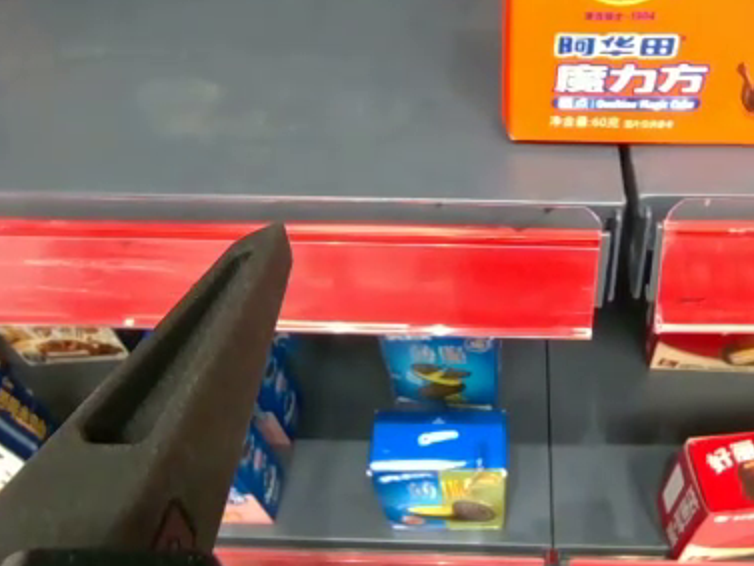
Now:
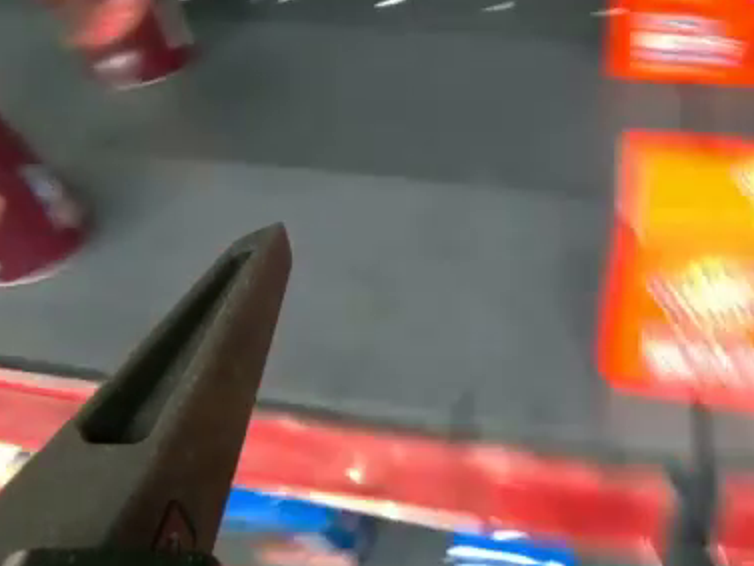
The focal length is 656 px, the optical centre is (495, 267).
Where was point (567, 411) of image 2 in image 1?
[464, 170]
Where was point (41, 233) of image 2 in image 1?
out of view
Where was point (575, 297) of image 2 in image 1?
[464, 71]
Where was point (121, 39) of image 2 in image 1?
out of view
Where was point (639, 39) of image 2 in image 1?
out of view
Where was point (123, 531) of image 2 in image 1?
on the gripper
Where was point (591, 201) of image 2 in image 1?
out of view
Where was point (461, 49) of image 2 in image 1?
out of view
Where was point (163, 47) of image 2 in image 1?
out of view
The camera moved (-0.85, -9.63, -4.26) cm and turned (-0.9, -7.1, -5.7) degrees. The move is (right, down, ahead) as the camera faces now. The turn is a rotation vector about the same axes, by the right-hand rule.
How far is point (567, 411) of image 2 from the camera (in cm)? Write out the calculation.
Same point in image 1: (464, 170)
Lens distortion: small
Without the rotation = (464, 170) rotated by (0.9, 7.1, 5.7) degrees = (556, 161)
Disparity in y = 161 - 411 = -250 px
Pixels from centre = 161 - 267 = -106 px
Depth = (focal length × move down - pixels from centre × move ahead) / disparity = (656 × (-9.63) - (-106) × (-4.26)) / (-250) = (-6317.28 - 451.56) / (-250) = -6768.84 / (-250) = 27.1 cm
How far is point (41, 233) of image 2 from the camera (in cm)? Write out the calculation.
Same point in image 1: out of view, so can't triangulate
Estimated depth ≈ 32.8 cm
